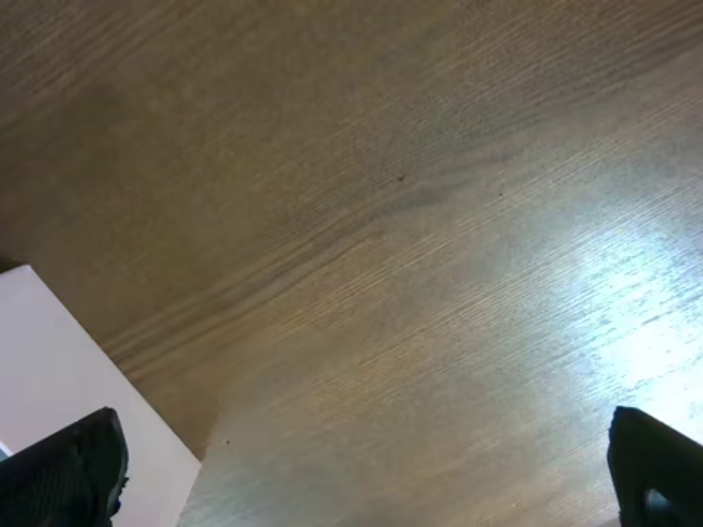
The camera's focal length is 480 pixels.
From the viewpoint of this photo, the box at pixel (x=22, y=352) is 278mm away.
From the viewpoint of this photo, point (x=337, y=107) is 289mm away.
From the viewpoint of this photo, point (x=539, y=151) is 298mm away.
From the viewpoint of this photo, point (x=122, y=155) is 294mm away.
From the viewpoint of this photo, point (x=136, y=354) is 329mm away.
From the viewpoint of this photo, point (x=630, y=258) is 317mm away.
